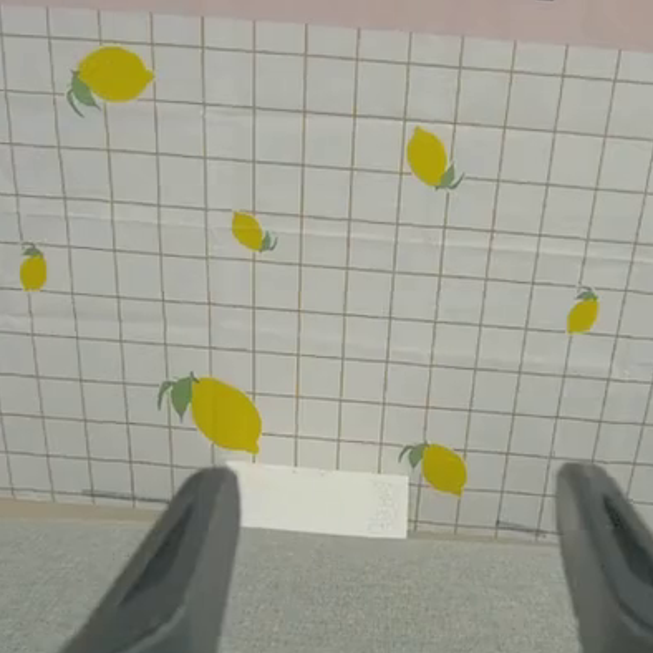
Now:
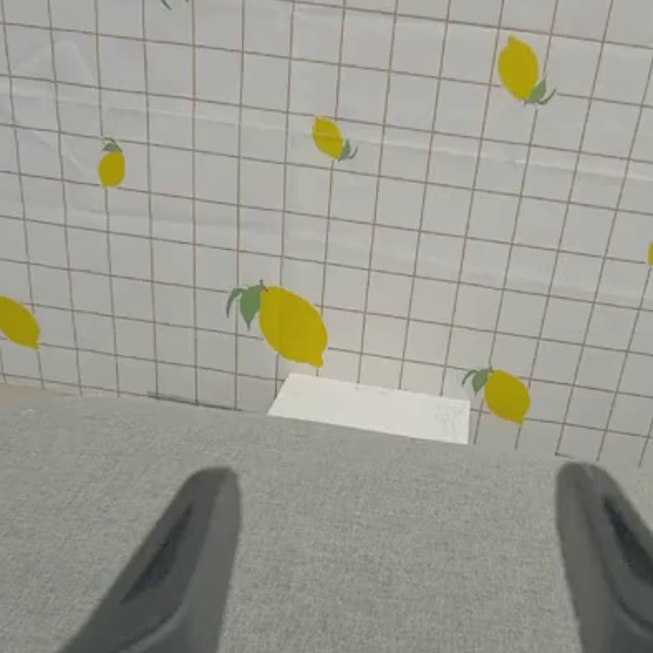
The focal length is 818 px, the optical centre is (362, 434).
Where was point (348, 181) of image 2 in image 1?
[271, 271]
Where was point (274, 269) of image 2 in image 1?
[203, 360]
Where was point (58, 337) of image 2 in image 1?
out of view
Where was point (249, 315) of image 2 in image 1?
[181, 407]
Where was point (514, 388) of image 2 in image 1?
[451, 461]
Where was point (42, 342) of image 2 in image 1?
out of view
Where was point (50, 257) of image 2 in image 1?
out of view
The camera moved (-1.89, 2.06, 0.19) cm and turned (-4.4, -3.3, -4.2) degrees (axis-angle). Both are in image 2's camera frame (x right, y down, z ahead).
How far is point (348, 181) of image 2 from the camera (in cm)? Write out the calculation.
Same point in image 1: (271, 271)
Lens distortion: small
With the camera's turn undone = (271, 271) rotated by (4.4, 3.3, 4.2) degrees = (332, 201)
Parallax in y = 201 - 181 = 20 px
Pixels from centre = 201 - 434 = -233 px
Depth = (focal length * move down - pixels from centre * move ahead) / parallax = (818 * 2.06 - (-233) * 0.19) / 20 = (1685.08 - (-44.27)) / 20 = 1729.35 / 20 = 86.5 cm
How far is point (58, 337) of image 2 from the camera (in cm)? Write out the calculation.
Same point in image 1: out of view, so can't triangulate
Estimated depth: about 101.2 cm
